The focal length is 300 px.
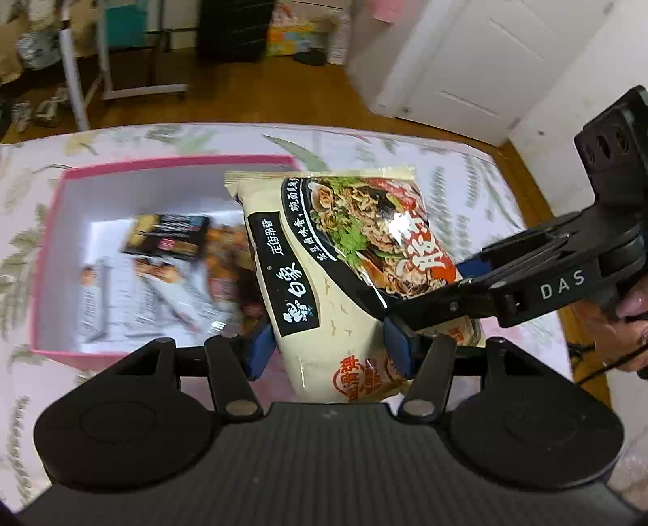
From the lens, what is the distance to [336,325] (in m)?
0.144

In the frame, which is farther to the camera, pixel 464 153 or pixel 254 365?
pixel 464 153

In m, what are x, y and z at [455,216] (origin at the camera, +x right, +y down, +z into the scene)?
(0.240, -0.063, 0.531)

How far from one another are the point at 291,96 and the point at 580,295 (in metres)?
1.422

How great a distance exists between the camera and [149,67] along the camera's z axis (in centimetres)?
96.6

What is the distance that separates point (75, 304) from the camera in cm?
26.3

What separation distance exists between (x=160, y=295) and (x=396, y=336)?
280 millimetres

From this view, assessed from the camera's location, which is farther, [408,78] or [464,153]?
[408,78]

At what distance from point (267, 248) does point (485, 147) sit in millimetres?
1957

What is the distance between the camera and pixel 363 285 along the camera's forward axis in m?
0.161

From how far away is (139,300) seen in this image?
0.309m

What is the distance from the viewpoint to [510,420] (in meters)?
0.050

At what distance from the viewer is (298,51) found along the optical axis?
4.805 feet

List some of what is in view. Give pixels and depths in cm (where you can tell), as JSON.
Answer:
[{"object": "cream noodle packet", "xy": [324, 283], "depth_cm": 15.3}, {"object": "pink box", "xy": [57, 218]}, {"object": "white door", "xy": [466, 68], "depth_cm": 117.0}]

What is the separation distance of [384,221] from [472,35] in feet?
4.570

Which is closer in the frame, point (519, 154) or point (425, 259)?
point (425, 259)

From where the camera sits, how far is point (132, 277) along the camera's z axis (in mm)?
318

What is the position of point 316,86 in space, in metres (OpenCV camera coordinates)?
(-0.059, -0.832, 1.383)
